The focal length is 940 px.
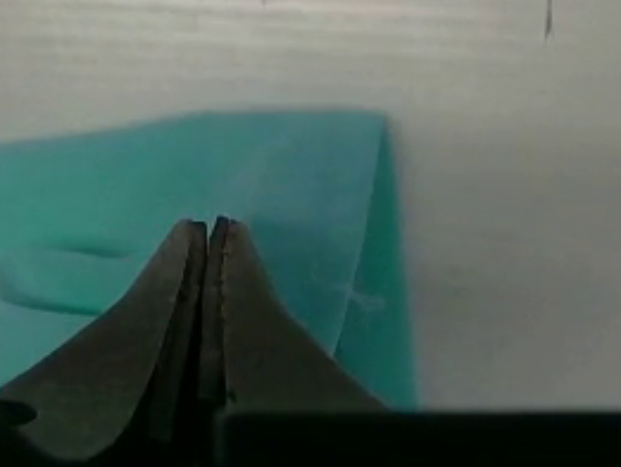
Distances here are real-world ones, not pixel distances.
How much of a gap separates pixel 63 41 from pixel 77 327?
0.066 metres

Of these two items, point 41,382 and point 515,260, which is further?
point 515,260

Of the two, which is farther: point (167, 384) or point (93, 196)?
point (93, 196)

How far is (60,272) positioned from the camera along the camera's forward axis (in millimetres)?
213

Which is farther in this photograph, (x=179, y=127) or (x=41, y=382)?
(x=179, y=127)

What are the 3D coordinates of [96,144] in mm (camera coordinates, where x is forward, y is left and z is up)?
(212, 50, 21)

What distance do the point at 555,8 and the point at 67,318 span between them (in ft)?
0.426

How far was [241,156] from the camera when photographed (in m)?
0.211

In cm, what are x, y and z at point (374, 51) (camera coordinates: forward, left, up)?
(20.8, -1.4, 4.1)

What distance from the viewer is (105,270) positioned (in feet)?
0.697

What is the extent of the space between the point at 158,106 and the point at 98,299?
0.046 m

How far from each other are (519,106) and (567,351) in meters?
0.057

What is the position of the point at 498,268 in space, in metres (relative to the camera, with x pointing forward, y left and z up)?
(0.216, -0.042, -0.007)

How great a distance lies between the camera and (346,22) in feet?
0.679

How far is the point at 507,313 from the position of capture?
0.714ft

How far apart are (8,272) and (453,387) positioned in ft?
0.348

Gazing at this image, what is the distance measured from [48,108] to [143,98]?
2.2cm

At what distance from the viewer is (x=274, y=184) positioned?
0.210m

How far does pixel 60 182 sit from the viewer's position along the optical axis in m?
0.213

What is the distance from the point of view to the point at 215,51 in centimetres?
20.8

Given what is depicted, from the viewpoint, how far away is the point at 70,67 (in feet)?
0.687
